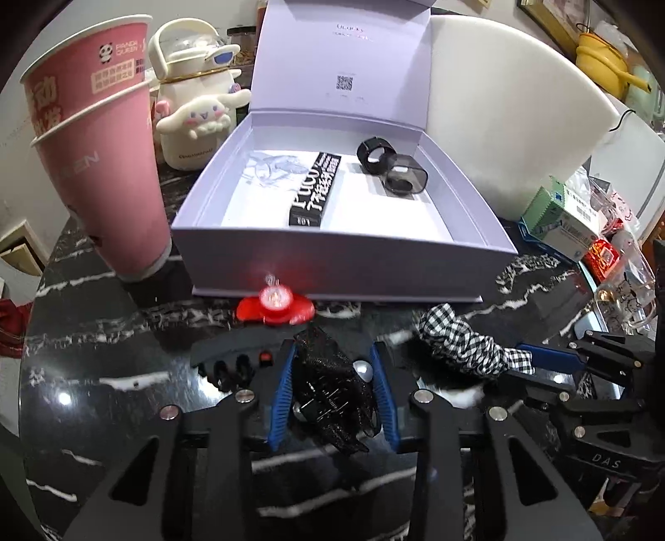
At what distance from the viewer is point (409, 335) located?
162 mm

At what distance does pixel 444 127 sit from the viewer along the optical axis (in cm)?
25.3

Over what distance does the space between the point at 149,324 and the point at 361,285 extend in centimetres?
14.6

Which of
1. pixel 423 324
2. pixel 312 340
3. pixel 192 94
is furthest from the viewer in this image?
pixel 192 94

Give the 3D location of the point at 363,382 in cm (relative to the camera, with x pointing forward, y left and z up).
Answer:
(10.4, -1.4, -4.4)

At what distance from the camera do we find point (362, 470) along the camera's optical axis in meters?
0.11

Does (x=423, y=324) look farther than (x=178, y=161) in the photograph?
No

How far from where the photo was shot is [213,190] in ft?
0.56

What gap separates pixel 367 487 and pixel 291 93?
36.5cm

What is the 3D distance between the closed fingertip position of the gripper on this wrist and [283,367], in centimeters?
3.9

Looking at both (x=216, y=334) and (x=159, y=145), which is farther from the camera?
(x=159, y=145)

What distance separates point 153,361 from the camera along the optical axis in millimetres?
124

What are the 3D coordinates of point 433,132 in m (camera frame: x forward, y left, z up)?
(0.269, -0.131, 0.192)

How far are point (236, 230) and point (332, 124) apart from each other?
0.748ft

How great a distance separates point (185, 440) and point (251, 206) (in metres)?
0.20

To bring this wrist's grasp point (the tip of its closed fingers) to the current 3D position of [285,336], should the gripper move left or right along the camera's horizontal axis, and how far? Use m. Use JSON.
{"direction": "left", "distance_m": 0.024}

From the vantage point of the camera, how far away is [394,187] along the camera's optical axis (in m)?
0.24

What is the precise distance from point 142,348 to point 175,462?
112 mm

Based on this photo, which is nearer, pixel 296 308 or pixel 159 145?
pixel 296 308

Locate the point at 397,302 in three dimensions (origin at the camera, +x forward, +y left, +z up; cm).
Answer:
(17.7, -4.7, -1.5)

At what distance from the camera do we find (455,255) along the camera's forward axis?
143 mm

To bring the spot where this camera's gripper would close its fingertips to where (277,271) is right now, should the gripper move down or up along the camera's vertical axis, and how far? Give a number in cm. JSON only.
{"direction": "up", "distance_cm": 4.0}

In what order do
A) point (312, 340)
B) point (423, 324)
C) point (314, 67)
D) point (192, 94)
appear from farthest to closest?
point (314, 67) > point (192, 94) > point (423, 324) > point (312, 340)

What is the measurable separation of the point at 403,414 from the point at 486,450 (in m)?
0.03

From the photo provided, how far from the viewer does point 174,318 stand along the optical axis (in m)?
0.14

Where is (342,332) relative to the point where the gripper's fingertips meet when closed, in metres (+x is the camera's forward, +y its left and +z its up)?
(0.026, -0.007, 0.003)

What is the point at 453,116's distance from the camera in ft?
0.78
